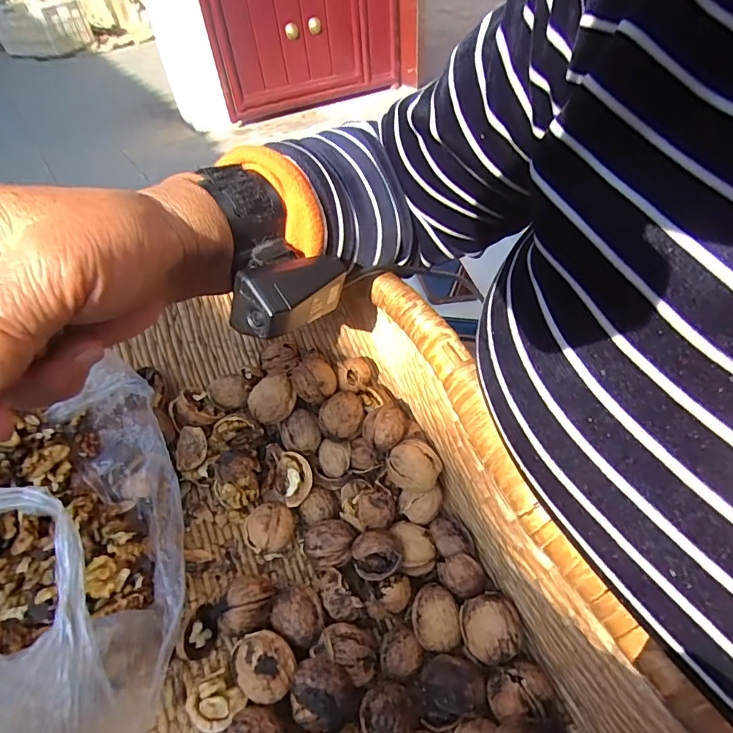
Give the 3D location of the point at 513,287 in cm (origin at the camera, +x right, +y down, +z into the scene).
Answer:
(6.9, -3.7, 21.8)

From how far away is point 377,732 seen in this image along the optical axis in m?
0.229

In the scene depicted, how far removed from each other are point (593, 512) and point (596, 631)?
6.9 cm

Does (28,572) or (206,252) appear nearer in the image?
(206,252)

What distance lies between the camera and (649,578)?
0.158 metres

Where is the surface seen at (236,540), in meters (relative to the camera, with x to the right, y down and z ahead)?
(-0.090, 0.121, 0.323)

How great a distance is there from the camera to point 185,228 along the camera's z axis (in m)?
0.208

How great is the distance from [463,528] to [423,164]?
228mm

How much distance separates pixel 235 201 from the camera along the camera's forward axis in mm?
234

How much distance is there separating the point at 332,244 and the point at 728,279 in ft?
0.641

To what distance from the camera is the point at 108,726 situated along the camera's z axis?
7.36 inches

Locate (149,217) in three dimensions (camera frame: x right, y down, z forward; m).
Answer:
(-0.089, -0.061, 0.191)

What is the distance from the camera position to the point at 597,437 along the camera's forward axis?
0.168 meters

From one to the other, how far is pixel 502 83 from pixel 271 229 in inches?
5.29

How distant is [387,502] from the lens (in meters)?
0.295

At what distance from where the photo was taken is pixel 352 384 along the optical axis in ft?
1.133

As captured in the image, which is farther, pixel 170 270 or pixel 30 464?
pixel 30 464

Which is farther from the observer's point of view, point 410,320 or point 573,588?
point 410,320

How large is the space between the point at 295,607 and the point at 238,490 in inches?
3.49

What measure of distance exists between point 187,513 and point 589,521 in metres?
0.267

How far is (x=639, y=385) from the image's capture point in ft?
0.520

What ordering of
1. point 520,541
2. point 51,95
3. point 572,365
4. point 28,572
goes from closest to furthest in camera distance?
point 572,365 < point 520,541 < point 28,572 < point 51,95

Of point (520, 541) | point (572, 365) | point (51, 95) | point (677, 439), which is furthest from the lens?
point (51, 95)
